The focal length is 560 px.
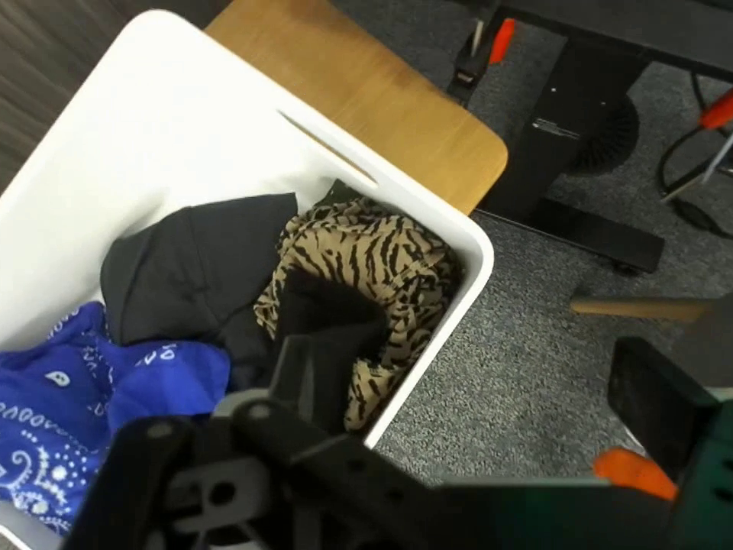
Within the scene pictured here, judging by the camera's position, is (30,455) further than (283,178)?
No

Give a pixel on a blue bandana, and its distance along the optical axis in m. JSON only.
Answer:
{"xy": [41, 413], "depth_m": 0.394}

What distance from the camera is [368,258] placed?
15.95 inches

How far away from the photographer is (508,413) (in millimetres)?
1160

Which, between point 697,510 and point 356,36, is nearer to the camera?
point 697,510

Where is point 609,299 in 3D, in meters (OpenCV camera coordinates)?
(0.443, 0.044, 1.029)

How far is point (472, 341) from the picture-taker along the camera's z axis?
1190 millimetres

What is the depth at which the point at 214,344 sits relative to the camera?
464 millimetres

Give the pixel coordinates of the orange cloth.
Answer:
(634, 471)

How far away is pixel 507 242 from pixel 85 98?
3.163 feet

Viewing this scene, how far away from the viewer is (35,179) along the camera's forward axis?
1.287ft

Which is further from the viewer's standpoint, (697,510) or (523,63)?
(523,63)

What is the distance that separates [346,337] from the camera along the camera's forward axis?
0.370m

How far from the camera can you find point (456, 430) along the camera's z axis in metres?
1.164

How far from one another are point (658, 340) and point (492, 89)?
63.6 centimetres

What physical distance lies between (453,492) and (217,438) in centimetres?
4.9

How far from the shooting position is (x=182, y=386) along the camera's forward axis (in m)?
0.412

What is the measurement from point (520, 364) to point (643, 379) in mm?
1074

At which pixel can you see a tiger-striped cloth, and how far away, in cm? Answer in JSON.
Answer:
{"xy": [355, 252], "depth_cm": 41.0}

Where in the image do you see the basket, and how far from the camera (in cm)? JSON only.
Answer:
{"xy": [164, 100], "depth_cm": 44.4}

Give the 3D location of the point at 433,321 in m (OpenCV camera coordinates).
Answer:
(0.046, 0.032, 0.386)
